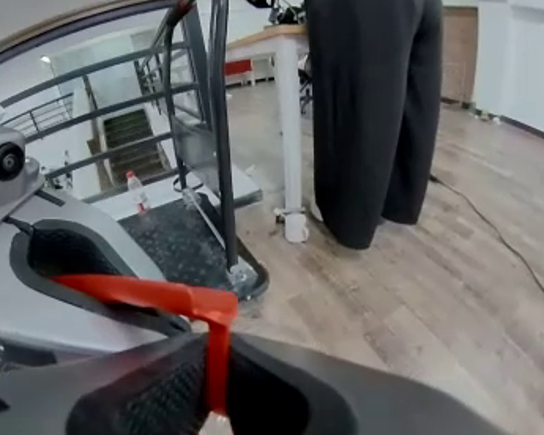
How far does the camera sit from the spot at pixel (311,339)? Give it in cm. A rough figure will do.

around 66 cm

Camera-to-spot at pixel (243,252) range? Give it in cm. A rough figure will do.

around 69 cm

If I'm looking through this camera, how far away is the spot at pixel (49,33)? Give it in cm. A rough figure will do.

around 49 cm

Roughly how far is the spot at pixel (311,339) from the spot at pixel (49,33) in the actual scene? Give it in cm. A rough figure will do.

around 140 cm

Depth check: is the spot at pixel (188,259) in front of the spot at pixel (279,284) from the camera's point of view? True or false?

true

